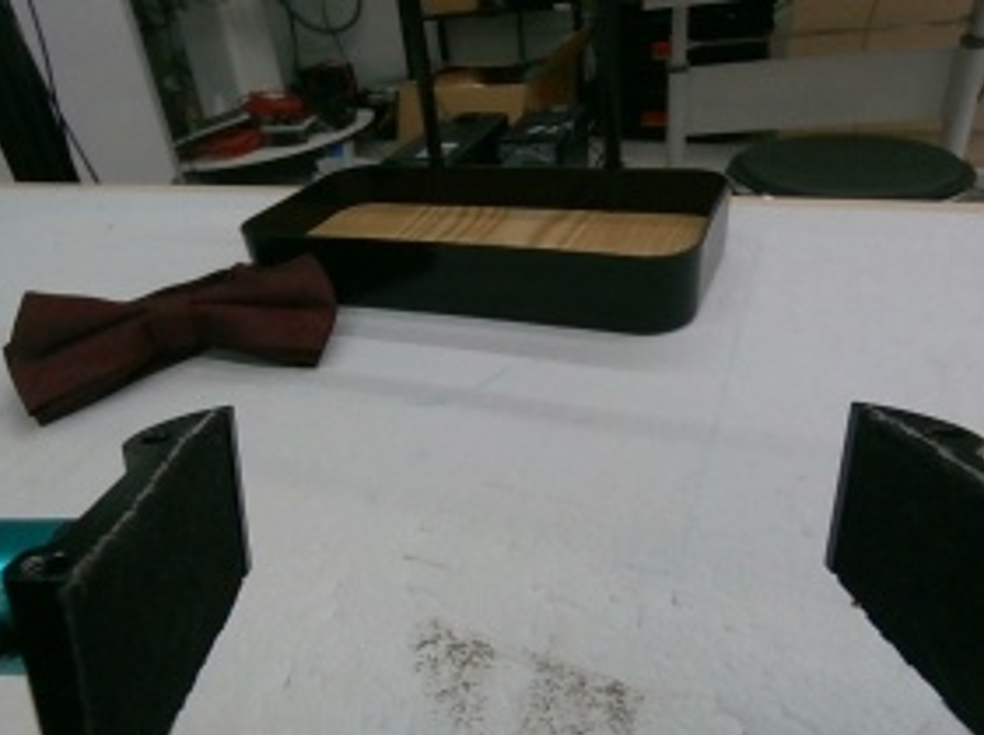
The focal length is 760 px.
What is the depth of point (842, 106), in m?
1.624
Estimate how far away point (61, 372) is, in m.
0.272
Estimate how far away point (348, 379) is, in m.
0.272
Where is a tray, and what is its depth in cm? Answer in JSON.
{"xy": [509, 278], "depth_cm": 28.2}
